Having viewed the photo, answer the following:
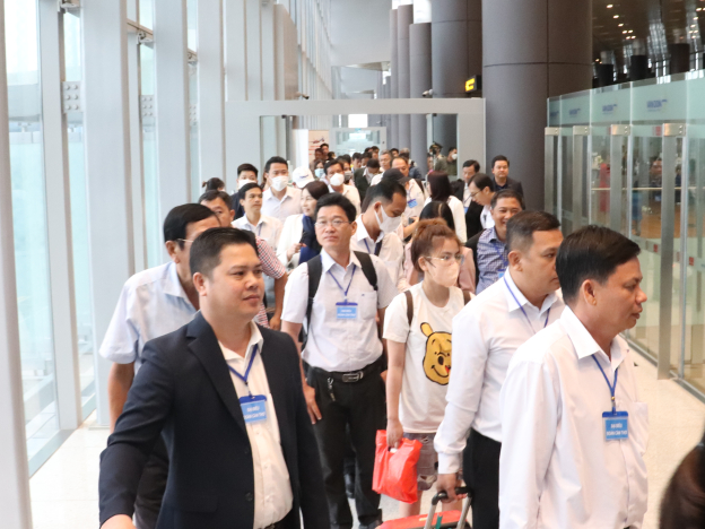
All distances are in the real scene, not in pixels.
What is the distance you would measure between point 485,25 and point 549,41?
4.14 ft

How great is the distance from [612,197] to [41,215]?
19.7ft

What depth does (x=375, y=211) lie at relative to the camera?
6709 mm

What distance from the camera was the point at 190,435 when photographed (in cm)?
266

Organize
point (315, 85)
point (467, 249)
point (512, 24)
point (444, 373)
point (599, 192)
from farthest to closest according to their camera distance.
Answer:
point (315, 85) → point (512, 24) → point (599, 192) → point (467, 249) → point (444, 373)

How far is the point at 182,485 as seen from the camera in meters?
2.67

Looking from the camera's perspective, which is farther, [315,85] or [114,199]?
[315,85]

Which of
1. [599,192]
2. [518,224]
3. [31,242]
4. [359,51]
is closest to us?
[518,224]

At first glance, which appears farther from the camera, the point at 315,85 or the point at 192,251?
the point at 315,85

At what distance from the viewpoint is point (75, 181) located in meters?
8.00

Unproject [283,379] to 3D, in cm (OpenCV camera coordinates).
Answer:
(-21, 34, 284)

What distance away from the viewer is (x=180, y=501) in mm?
2668

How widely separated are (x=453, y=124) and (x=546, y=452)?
23760mm

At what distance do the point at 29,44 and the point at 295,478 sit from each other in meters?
4.97

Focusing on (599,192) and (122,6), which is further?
(599,192)

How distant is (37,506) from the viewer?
5.97 metres

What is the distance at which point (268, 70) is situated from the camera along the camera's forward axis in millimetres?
20601

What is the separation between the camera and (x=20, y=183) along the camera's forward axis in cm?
653

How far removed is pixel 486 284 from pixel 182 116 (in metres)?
5.02

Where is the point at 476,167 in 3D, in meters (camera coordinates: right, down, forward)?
(1.65, -1.29, 12.22)

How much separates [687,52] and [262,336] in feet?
166

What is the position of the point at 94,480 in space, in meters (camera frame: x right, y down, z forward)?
(-1.71, 1.43, 6.40)

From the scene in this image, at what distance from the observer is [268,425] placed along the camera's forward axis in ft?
9.11
